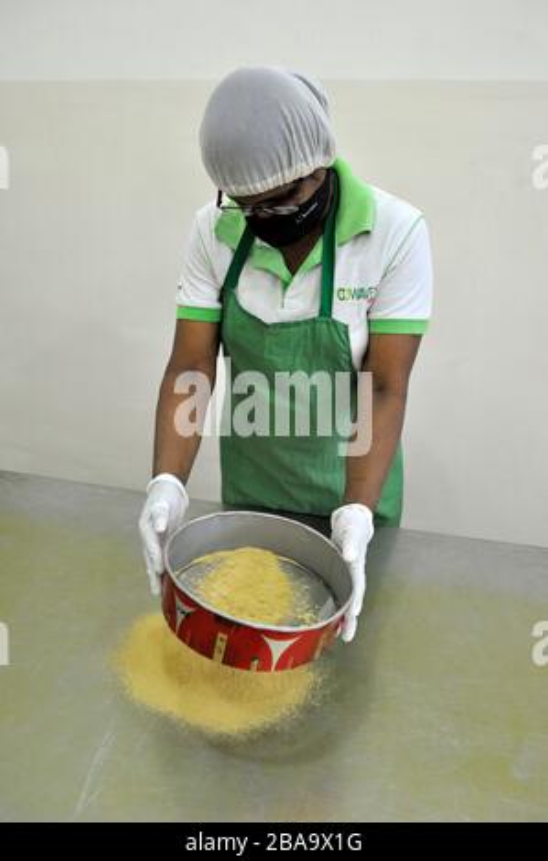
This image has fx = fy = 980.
the white latex glove at (352, 554) distance from viewpoint: 1.43 m
measured depth of the worker: 1.63 m
the green apron at (294, 453) camera range: 1.75 m
measured distance the black face mask at (294, 220) to the worker at (294, 314): 0.17 m
the short sleeve at (405, 286) z distance from camera: 1.59 m
